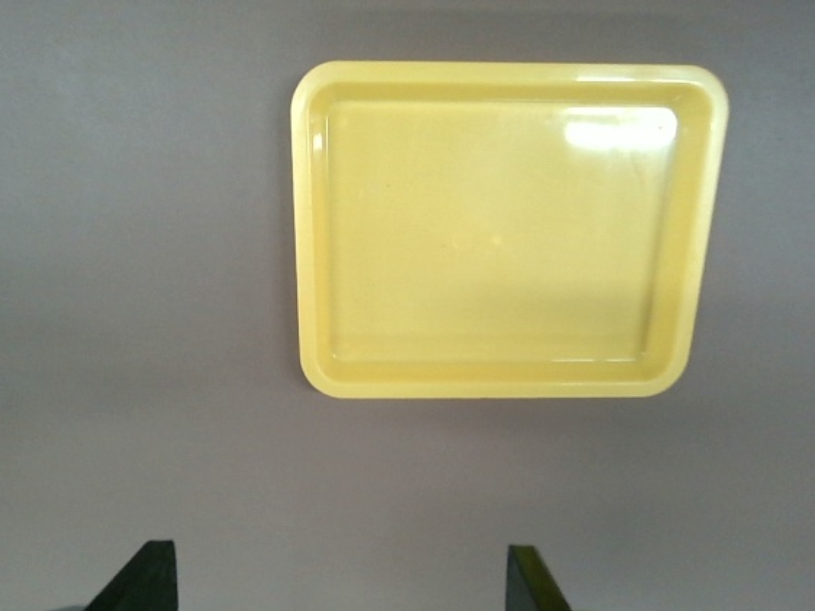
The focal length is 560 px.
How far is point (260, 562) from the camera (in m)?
0.565
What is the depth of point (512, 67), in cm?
42.4
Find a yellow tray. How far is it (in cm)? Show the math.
Pixel: (306, 219)
Edge pixels: (295, 230), (709, 230)
Apparent size = 709 - 295 = 414 px
Real size ≈ 33.8 cm
Distance from the camera = focal length * real size / apparent size = 560 * 33.8 / 414 = 45.7 cm
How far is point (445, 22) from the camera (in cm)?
42.7
